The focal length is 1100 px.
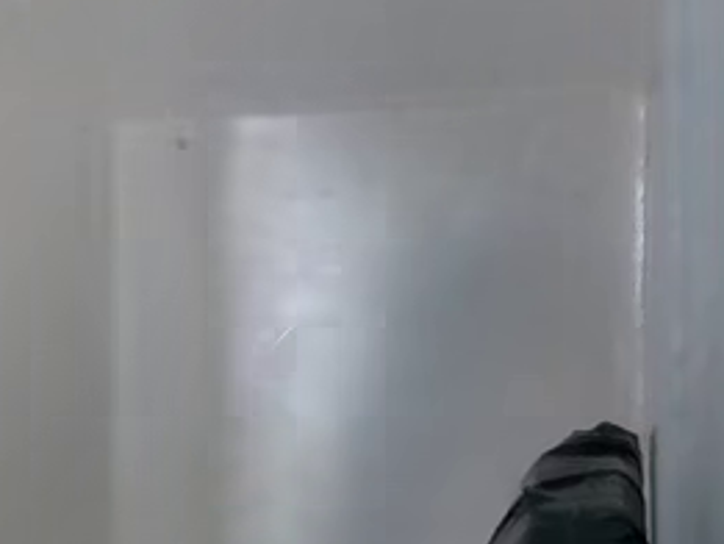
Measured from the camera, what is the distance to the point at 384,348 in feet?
0.483

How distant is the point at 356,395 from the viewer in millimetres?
149

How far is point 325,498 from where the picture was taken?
0.149 meters

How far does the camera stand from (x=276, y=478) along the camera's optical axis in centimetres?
15.3

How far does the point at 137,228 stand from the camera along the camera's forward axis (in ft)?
0.532

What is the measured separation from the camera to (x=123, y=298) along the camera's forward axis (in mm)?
162

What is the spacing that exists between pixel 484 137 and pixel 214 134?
0.128 ft

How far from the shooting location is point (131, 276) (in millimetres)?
162

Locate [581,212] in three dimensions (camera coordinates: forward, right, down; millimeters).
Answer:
(138, 28, -8)

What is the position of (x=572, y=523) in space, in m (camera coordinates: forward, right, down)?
(0.069, 0.014, 0.016)

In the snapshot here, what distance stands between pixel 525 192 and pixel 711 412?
0.078 metres

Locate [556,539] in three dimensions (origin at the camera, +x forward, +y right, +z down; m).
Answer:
(0.068, 0.012, 0.017)

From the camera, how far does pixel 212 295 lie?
157 millimetres

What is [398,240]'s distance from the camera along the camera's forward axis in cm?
14.7
